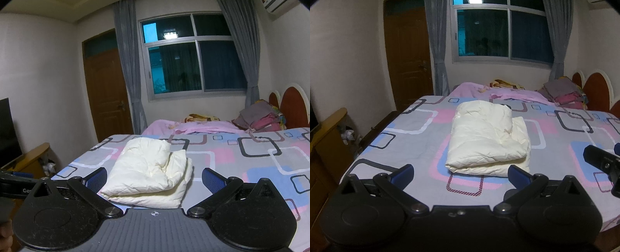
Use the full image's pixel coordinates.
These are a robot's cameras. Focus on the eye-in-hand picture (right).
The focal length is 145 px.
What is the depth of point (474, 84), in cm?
150.6
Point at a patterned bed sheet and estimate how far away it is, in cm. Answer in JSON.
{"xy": [403, 136], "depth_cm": 61.8}
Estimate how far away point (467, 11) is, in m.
1.64
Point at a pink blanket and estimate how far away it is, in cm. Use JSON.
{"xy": [504, 93], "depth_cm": 111.8}
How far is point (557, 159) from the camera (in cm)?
45.6
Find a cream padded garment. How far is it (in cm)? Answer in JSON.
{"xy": [488, 137], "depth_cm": 44.3}
